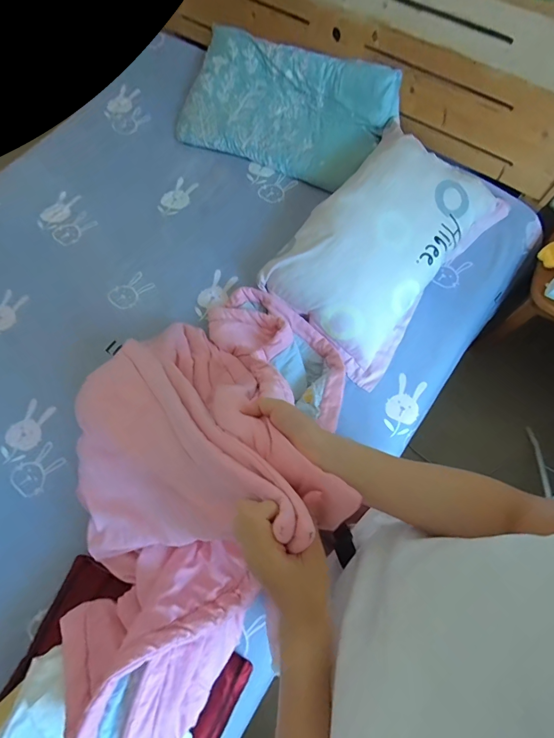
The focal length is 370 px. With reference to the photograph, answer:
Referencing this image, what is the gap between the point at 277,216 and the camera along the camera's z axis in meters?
1.163

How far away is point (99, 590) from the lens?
0.750m

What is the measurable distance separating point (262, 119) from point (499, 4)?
2.092 feet

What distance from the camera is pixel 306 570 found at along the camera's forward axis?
31.4cm

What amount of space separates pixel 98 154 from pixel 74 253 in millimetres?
380

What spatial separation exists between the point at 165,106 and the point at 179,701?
154.2 cm

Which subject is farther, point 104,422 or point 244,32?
point 244,32

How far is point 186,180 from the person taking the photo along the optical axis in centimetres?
115.5

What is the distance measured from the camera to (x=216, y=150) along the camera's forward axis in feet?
3.865

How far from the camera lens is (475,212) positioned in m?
0.976

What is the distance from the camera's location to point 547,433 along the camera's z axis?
1.241 metres

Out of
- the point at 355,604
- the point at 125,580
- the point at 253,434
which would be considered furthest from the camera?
the point at 125,580

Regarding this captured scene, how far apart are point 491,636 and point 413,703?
5.8cm

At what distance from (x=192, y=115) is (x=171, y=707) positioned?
146.0 cm

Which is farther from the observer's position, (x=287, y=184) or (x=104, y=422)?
(x=287, y=184)

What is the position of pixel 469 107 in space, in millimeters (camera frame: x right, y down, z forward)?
(497, -677, 963)

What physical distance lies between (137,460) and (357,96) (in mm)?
1126

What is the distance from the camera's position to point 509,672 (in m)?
0.192

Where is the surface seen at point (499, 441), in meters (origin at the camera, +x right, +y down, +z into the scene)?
(0.808, 0.265, 1.357)

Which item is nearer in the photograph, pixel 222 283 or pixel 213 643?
pixel 213 643

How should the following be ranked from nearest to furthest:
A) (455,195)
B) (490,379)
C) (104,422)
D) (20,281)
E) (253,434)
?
(253,434) < (104,422) < (455,195) < (20,281) < (490,379)

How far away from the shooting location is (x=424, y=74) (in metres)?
0.979

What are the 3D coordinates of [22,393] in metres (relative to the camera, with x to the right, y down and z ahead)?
(-0.735, 0.070, 1.079)
